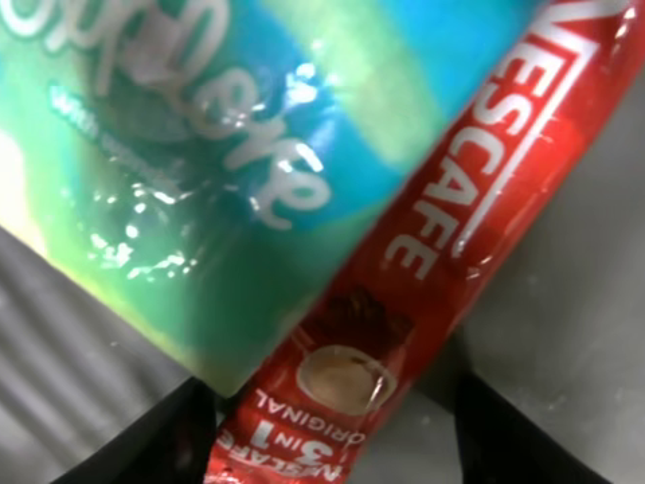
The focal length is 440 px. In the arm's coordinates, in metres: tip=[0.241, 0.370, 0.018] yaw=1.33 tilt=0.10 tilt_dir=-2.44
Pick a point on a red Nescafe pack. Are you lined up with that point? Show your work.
Red Nescafe pack: pixel (327, 389)
Going straight down, the gripper lands at: (331, 397)
Offset right in the image ≈ 0.000 m
Offset up in the image ≈ 0.009 m
Image right, in the arm's axes = (cos(yaw), sin(yaw)) = (cos(1.33), sin(1.33)) = (0.238, 0.971)
Image up, in the arm's axes = (-sin(yaw), cos(yaw)) = (-0.971, 0.238)
Move = offset right × image right + offset up × image up = 0.000 × (0.238, 0.971) + 0.009 × (-0.971, 0.238) = (-0.009, 0.002) m
Goal = tip + move = (0.241, 0.370) + (-0.009, 0.002) = (0.232, 0.372) m
Distance to move = √((-0.009)² + 0.002²) = 0.009 m
Lined up (within 0.02 m)? 0.009 < 0.02, so yes
